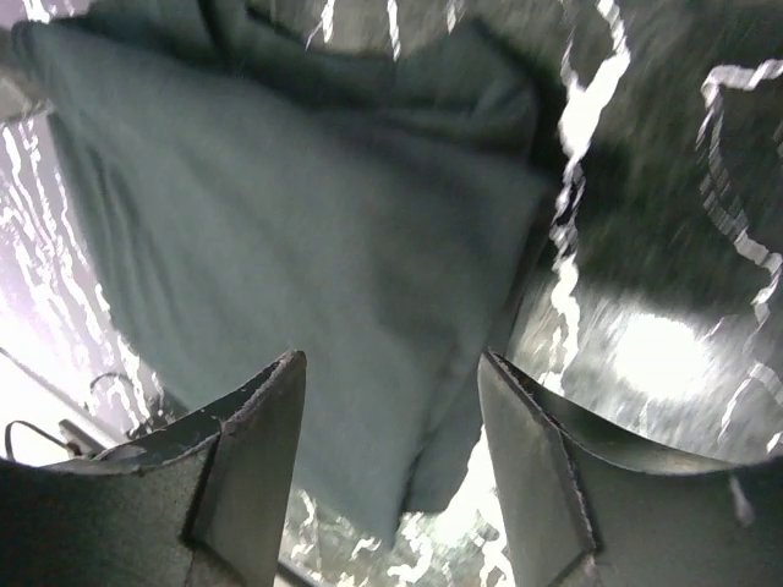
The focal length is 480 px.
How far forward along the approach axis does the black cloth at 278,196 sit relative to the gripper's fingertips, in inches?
around 2.2 in
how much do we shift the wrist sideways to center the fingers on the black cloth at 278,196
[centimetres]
left by 4.0 cm
